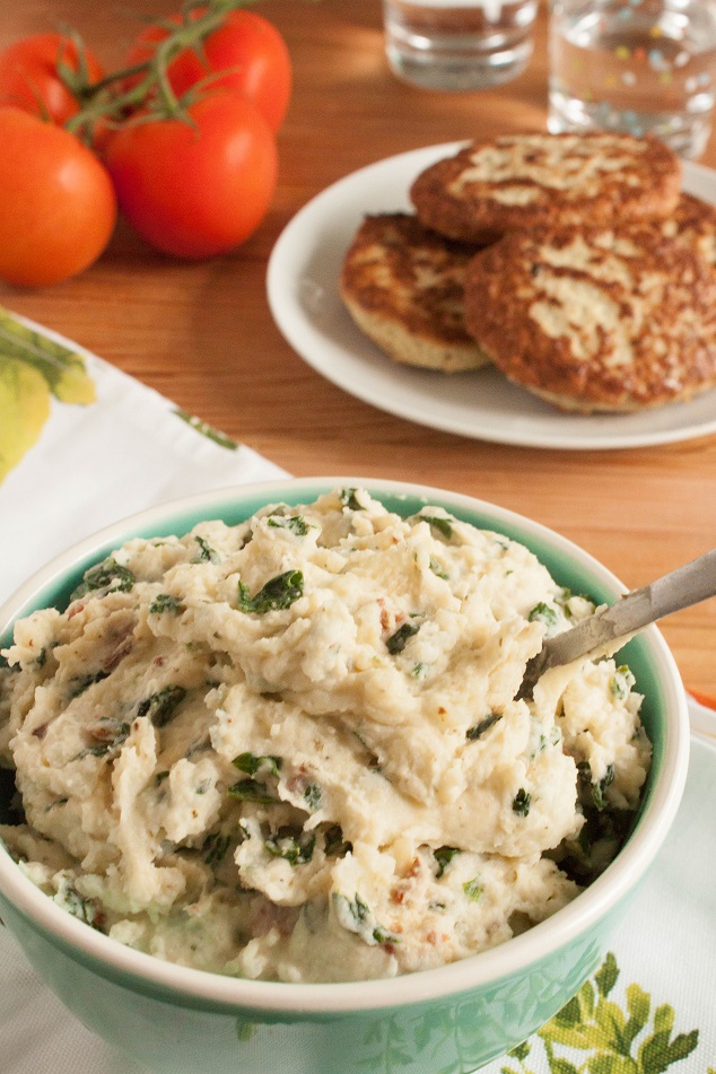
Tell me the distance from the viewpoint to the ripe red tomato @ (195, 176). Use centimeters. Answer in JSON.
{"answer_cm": 63.6}
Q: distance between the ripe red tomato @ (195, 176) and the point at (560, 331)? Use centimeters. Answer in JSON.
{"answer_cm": 15.4}
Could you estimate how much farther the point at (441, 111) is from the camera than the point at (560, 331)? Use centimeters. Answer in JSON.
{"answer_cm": 20.0}
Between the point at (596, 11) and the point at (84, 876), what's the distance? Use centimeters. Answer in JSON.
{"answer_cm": 46.2}
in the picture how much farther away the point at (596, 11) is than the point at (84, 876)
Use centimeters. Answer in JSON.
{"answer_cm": 33.4}
